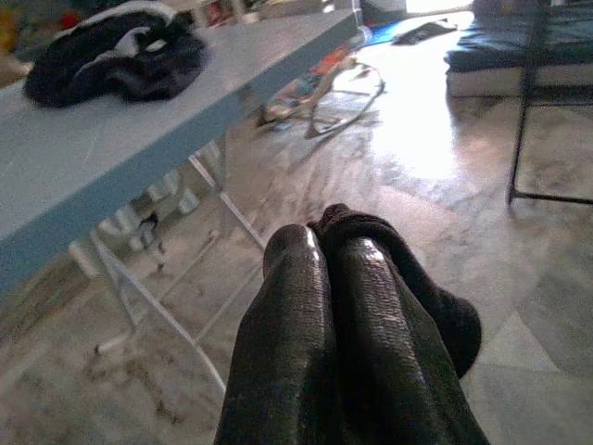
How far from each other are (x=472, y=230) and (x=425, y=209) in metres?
0.17

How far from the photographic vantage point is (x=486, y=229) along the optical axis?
1128 millimetres

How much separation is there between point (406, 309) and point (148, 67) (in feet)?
1.95

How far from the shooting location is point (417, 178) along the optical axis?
1.39 meters

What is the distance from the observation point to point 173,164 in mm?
421

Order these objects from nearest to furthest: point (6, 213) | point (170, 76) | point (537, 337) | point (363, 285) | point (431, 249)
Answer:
point (363, 285)
point (6, 213)
point (170, 76)
point (537, 337)
point (431, 249)

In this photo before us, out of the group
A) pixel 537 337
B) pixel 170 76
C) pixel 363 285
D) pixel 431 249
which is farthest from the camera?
pixel 431 249

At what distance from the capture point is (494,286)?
38.35 inches

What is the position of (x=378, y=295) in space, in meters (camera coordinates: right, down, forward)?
(0.014, 0.013, 0.066)

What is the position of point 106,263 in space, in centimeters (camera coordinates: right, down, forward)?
(-38.9, 8.5, 75.6)

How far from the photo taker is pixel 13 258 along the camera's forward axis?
31.7 centimetres

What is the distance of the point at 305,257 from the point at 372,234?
22mm

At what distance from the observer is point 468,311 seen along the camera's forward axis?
10.2 centimetres

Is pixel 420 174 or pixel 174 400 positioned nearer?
pixel 174 400

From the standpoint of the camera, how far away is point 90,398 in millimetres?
990

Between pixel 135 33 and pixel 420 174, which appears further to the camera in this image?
pixel 420 174

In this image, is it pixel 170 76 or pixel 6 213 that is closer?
pixel 6 213

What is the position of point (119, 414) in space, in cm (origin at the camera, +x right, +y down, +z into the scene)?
(-45.1, 48.2, 93.6)

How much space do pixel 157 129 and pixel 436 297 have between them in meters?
0.41

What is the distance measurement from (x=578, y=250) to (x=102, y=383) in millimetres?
1323

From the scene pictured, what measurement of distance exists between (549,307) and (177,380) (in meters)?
0.94

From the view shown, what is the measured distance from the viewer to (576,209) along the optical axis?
1.11 meters

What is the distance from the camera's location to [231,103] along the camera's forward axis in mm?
476
